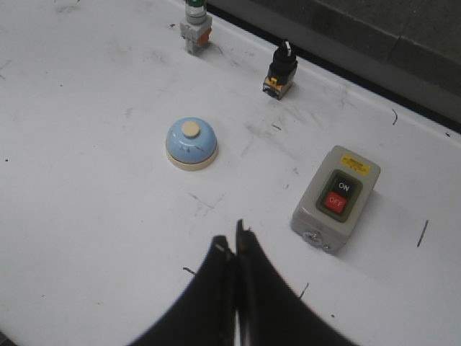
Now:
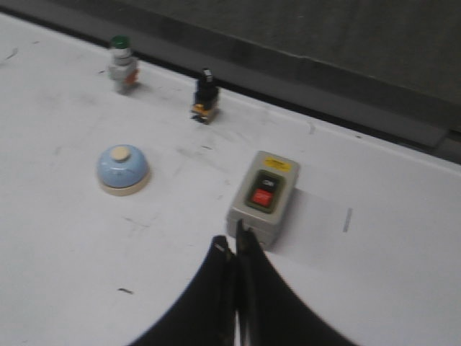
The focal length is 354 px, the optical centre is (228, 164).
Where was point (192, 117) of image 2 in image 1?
[264, 90]
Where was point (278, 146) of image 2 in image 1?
[354, 135]
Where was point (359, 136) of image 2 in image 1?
[448, 134]
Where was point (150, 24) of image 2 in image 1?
out of view
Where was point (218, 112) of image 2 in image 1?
[292, 86]
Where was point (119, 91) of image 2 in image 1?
[189, 51]
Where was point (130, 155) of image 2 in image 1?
[200, 131]
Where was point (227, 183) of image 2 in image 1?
[294, 171]
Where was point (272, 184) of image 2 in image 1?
[348, 188]
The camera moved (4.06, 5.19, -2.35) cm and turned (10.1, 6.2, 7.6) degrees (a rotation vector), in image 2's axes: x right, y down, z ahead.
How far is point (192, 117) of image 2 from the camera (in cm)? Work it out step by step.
In image 1: (264, 90)
Lens distortion: small
With the camera's turn undone = (264, 90) rotated by (-10.1, -6.2, -7.6) degrees = (219, 152)
Parallax in y = 152 - 117 = 35 px
Pixels from centre = 152 - 164 = -12 px
Depth = (focal length * move down - pixels from centre * move ahead) / parallax = (354 * 5.19 - (-12) * (-2.35)) / 35 = (1837.26 - 28.2) / 35 = 1809.06 / 35 = 51.7 cm
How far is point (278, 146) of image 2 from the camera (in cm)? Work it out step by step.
In image 1: (354, 135)
Lens distortion: small
With the camera's turn undone = (354, 135) rotated by (-10.1, -6.2, -7.6) degrees = (311, 184)
Parallax in y = 184 - 146 = 38 px
Pixels from centre = 184 - 164 = 20 px
Depth = (focal length * move down - pixels from centre * move ahead) / parallax = (354 * 5.19 - 20 * (-2.35)) / 38 = (1837.26 - (-47)) / 38 = 1884.26 / 38 = 49.6 cm
